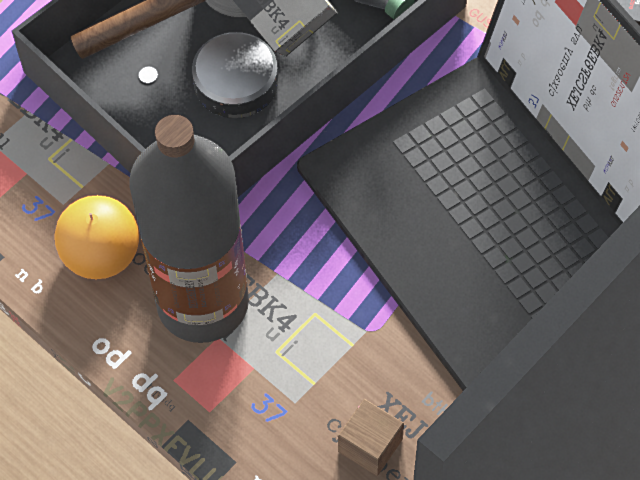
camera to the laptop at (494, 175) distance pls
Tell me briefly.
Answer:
The laptop at (494, 175) has a depth from the camera of 1.70 metres.
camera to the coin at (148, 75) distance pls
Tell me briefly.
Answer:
The coin at (148, 75) has a depth from the camera of 1.77 metres.
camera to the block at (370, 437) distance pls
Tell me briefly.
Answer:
The block at (370, 437) has a depth from the camera of 1.54 metres.
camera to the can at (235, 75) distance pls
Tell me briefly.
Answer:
The can at (235, 75) has a depth from the camera of 1.73 metres.
